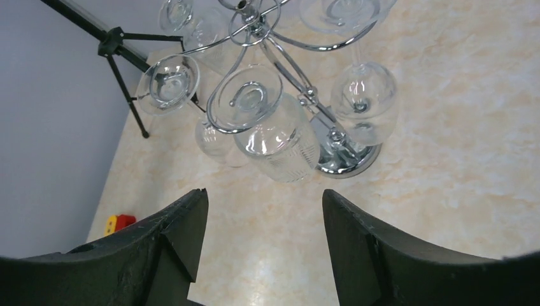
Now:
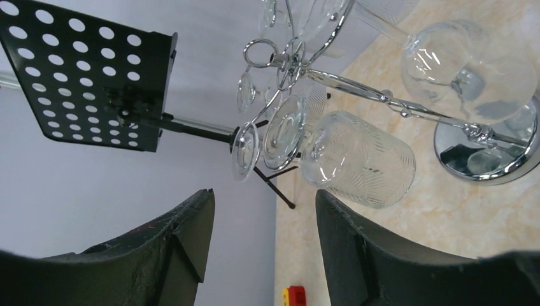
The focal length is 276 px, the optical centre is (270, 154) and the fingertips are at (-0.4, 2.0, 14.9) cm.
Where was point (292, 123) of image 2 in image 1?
[261, 97]
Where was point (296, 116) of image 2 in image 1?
[274, 96]
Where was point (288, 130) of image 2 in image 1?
[251, 99]
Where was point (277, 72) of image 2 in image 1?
[232, 17]
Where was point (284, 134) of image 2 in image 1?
[244, 100]
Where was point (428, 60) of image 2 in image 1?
[358, 88]
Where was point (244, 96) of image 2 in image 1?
[173, 14]
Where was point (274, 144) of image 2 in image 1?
[231, 105]
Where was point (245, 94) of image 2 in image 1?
[176, 13]
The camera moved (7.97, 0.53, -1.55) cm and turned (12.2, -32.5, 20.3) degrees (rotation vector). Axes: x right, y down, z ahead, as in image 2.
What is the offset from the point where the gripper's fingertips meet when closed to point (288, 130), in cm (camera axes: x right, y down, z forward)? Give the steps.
In image 1: (251, 99)
Lens distortion: small
Corrected for the turn = (251, 99) rotated by (-12.2, 32.5, -20.3) degrees = (406, 137)
Parallax in x = 406 - 288 = 118 px
Pixels from centre = 406 - 270 = 136 px
Depth = (focal length * move right - pixels from centre * move ahead) / parallax = (276 * 7.97 - 136 * (-1.55)) / 118 = (2199.72 - (-210.8)) / 118 = 2410.52 / 118 = 20.4 cm
Right of the camera = (x - centre x) * depth / focal length = (288 - 270) * 20.4 / 276 = 1.3 cm
Down from the camera = (y - centre y) * depth / focal length = (130 - 154) * 20.4 / 276 = -1.8 cm
From the fingertips = (right, down, depth) - fingertips = (1.3, -1.8, 20.4) - (-0.4, 2.0, 14.9) = (1.7, -3.8, 5.5) cm
Would the fingertips close on that exact spot? no
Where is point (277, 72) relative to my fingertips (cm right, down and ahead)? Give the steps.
In image 1: (232, 17)
Lens distortion: small
Corrected for the turn = (232, 17) rotated by (-12.2, 32.5, -20.3) degrees = (354, 73)
Parallax in x = 354 - 277 = 77 px
Pixels from centre = 354 - 270 = 84 px
Depth = (focal length * move right - pixels from centre * move ahead) / parallax = (276 * 7.97 - 84 * (-1.55)) / 77 = (2199.72 - (-130.2)) / 77 = 2329.92 / 77 = 30.3 cm
Right of the camera = (x - centre x) * depth / focal length = (277 - 270) * 30.3 / 276 = 0.8 cm
Down from the camera = (y - centre y) * depth / focal length = (72 - 154) * 30.3 / 276 = -9.0 cm
From the fingertips = (right, down, depth) - fingertips = (0.8, -9.0, 30.3) - (-0.4, 2.0, 14.9) = (1.2, -11.0, 15.4) cm
Would the fingertips close on that exact spot? no
